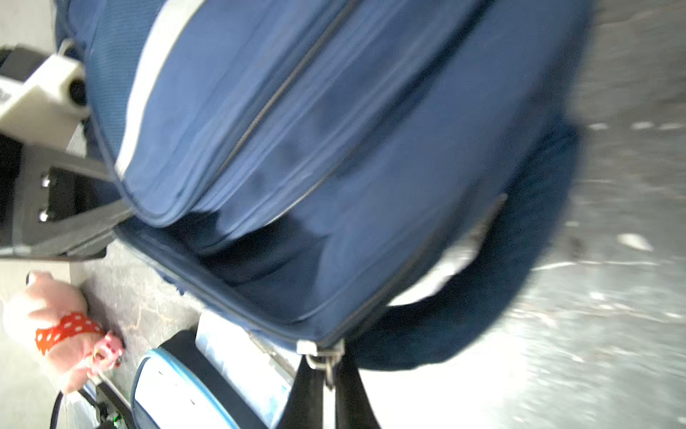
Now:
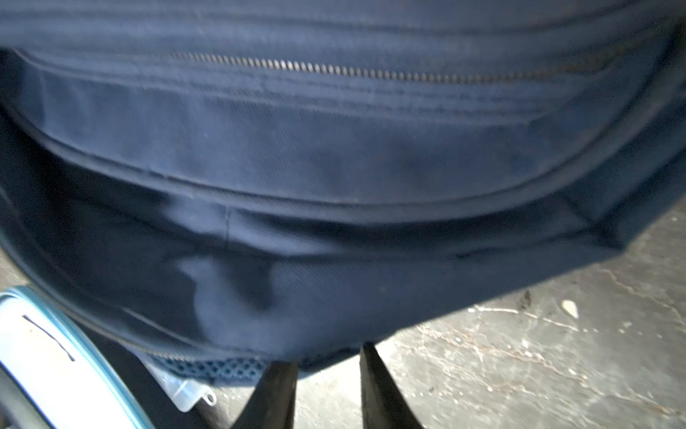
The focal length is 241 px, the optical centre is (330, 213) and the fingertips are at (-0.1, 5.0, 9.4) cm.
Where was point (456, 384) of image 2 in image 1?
[535, 362]
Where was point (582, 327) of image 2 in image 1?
[661, 259]
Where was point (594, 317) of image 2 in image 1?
[672, 244]
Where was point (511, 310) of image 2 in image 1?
[563, 263]
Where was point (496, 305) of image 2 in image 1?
[544, 262]
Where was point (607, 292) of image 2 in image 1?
[670, 211]
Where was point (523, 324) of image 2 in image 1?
[585, 275]
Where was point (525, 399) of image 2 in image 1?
[627, 363]
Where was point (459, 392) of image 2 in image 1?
[542, 370]
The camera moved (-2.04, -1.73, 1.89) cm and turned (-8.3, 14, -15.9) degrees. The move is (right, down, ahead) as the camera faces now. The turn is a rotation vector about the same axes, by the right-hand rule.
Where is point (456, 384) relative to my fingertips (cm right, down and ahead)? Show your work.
Same point in image 1: (535, 362)
Lens distortion: small
Corrected for the turn = (535, 362) rotated by (8.3, -14, 15.9) degrees = (407, 335)
Shift in x = 407 - 456 = -49 px
Pixels from centre = 407 - 330 = 77 px
Depth = (focal length * move right - pixels from centre * move ahead) / shift = (241 * (-2.04) - 77 * 1.89) / (-49) = (-491.64 - 145.53) / (-49) = -637.17 / (-49) = 13.0 cm
Right of the camera ~ 6.8 cm
Down from the camera ~ 8.7 cm
Offset = (right, down, depth) - fingertips = (6.8, 8.7, 13.0) - (-0.1, 5.0, 9.4) = (6.9, 3.7, 3.6) cm
Between the fingers? no
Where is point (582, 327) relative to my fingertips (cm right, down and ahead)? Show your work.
Same point in image 1: (661, 259)
Lens distortion: small
Corrected for the turn = (661, 259) rotated by (8.3, -14, 15.9) degrees = (512, 277)
Shift in x = 512 - 582 = -70 px
Pixels from centre = 512 - 330 = 182 px
Depth = (focal length * move right - pixels from centre * move ahead) / shift = (241 * (-2.04) - 182 * 1.89) / (-70) = (-491.64 - 343.98) / (-70) = -835.62 / (-70) = 11.9 cm
Right of the camera ~ 12.5 cm
Down from the camera ~ 5.3 cm
Offset = (right, down, depth) - fingertips = (12.5, 5.3, 11.9) - (-0.1, 5.0, 9.4) = (12.6, 0.3, 2.5) cm
Between the fingers? no
